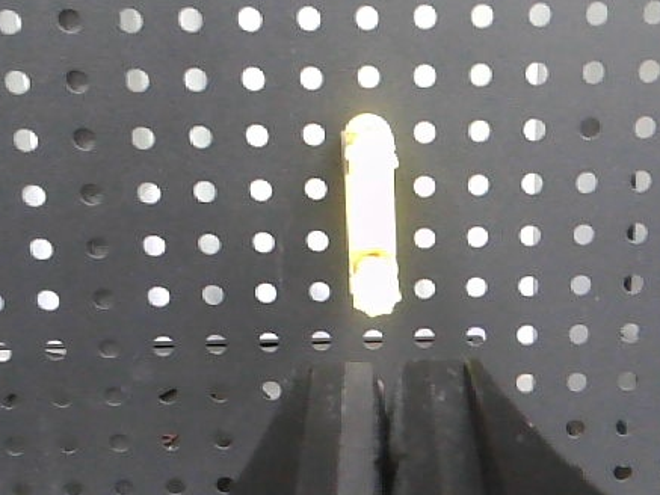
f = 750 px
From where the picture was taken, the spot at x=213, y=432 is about 23.8 centimeters away.
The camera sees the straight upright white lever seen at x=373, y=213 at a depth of 20.2 centimeters.
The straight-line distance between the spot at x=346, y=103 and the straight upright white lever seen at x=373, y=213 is 3.3 centimeters.
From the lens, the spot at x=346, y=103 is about 20.9 centimeters away.
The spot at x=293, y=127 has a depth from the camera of 21.1 centimeters.
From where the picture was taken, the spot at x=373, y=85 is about 20.8 centimeters away.
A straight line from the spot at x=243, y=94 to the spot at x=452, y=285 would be 8.3 centimeters long.
